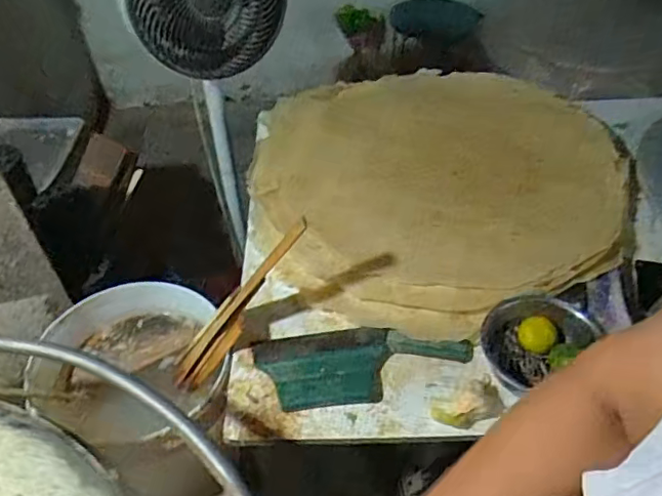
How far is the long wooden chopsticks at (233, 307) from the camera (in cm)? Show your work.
Endpoints: (306, 221), (178, 386)
Physical span ≈ 29.8 cm
Apparent span = √((306 - 178)² + (386 - 221)²) = 209 px
Focal length ≈ 580 px
Distance from the camera = focal length × physical span / apparent span = 580 × 29.8 / 209 = 82.7 cm
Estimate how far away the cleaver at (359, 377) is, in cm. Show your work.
Endpoints: (259, 370), (473, 344)
Physical span ≈ 30.6 cm
Apparent span = √((473 - 259)² + (370 - 344)²) = 216 px
Distance from the camera = focal length × physical span / apparent span = 580 × 30.6 / 216 = 82.2 cm
